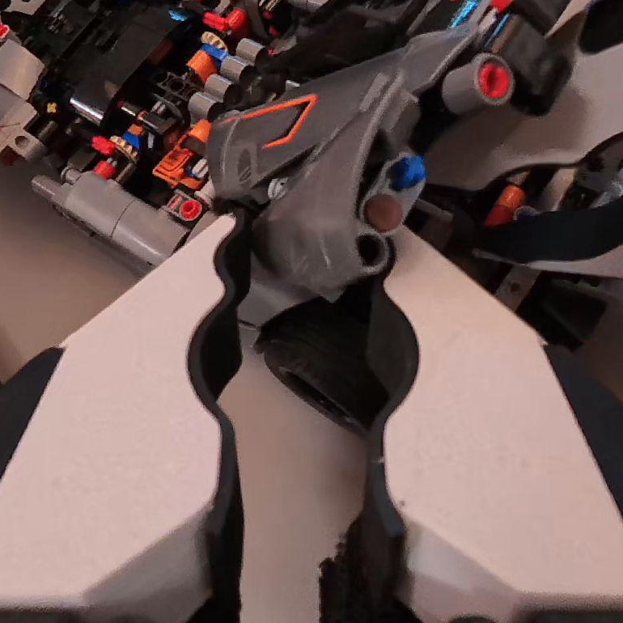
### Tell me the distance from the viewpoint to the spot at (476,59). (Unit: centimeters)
About 9.7cm.

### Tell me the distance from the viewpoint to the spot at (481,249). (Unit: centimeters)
About 17.9cm.

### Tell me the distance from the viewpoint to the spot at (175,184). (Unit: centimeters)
About 21.8cm.

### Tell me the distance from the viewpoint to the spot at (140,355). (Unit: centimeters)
About 9.2cm.

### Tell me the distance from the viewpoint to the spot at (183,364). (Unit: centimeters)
About 9.1cm.

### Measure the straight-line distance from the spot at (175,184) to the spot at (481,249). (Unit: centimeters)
About 10.4cm.

